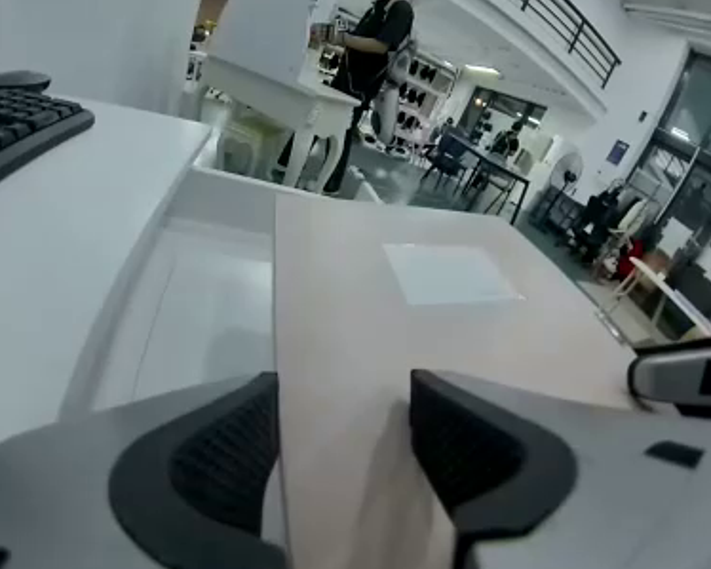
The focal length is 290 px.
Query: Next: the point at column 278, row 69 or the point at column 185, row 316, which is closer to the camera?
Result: The point at column 185, row 316
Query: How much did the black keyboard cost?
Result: The photo can't tell us that.
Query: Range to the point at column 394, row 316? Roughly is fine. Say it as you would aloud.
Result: Fourteen centimetres
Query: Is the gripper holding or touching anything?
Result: It's around a flat beige item, but whether it's gripping it isn't clear.
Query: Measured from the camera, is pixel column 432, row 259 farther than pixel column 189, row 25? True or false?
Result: False
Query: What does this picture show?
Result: A tilted view past two dark-padded gripper fingers shows a flat beige item with a pale rectangle on it, beside a white surface with a black keyboard, in a large room with tables, chairs and people in the background.
